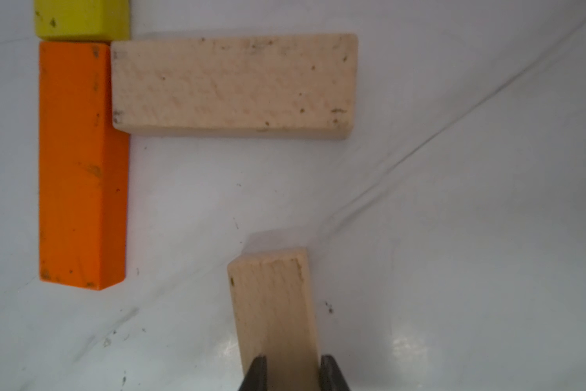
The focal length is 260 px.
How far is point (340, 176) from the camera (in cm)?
10.2
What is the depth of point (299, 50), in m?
0.088
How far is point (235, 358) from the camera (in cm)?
11.5
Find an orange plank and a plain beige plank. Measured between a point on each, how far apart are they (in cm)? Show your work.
Orange plank: at (84, 150), depth ≈ 10.1 cm
Plain beige plank: at (249, 86), depth ≈ 9.1 cm
Offset in the image plane ≈ 6.8 cm
Depth offset = 10.1 − 9.1 = 1.0 cm
Straight-line distance = √(offset in the image plane² + depth offset²) = √(6.8² + 1.0²) = 6.9 cm
